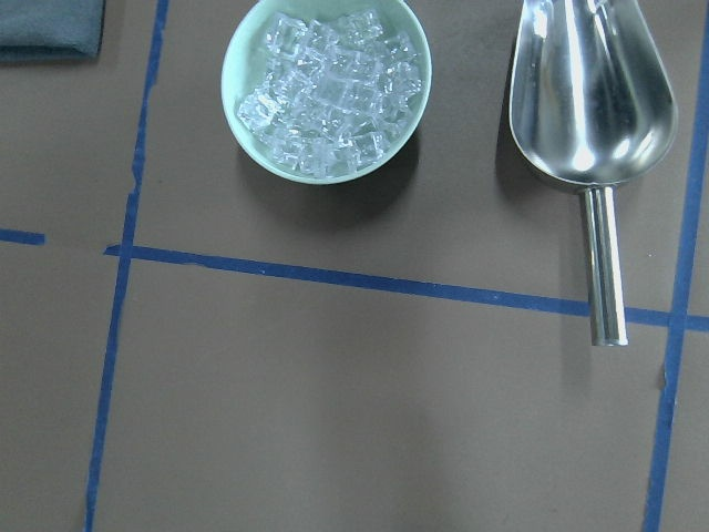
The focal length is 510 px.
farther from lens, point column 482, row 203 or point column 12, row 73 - Point column 12, row 73.
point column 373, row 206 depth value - 15 inches.
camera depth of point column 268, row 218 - 15 inches.
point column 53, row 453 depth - 16 inches.
